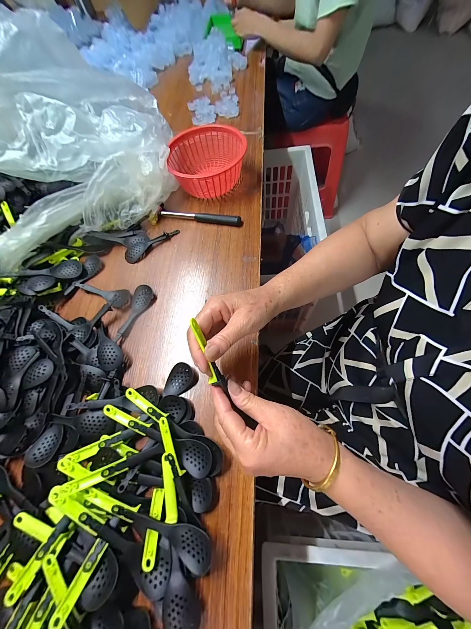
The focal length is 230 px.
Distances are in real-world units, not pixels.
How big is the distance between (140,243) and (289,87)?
3.080 ft

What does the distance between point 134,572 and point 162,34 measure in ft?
4.748

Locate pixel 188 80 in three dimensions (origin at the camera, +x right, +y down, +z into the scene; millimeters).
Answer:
(-162, -796, 779)

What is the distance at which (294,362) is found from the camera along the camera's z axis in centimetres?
51.4

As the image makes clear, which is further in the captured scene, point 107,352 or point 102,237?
point 102,237

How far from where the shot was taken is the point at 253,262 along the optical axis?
457mm

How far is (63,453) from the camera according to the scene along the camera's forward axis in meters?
0.334

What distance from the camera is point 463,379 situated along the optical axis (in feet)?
0.656

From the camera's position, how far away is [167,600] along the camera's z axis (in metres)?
0.253

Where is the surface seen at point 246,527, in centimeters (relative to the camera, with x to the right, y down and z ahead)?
(1.3, 26.7, 28.8)

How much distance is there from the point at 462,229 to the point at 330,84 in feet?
3.596

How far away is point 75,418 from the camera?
34.4 cm

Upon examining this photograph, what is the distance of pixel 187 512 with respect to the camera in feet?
0.946

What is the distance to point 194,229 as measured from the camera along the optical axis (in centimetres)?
50.9

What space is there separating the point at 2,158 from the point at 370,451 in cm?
74.3

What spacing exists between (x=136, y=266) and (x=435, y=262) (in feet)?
1.580

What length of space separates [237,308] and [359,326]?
10.73 inches

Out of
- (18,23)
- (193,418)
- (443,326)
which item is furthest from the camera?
(18,23)

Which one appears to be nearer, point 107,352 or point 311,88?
point 107,352

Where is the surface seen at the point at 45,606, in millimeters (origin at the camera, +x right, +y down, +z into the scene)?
(-216, 332, 260)

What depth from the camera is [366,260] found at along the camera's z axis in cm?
35.2

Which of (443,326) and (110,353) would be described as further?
(110,353)

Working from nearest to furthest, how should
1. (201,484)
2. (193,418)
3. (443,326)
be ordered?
1. (443,326)
2. (201,484)
3. (193,418)
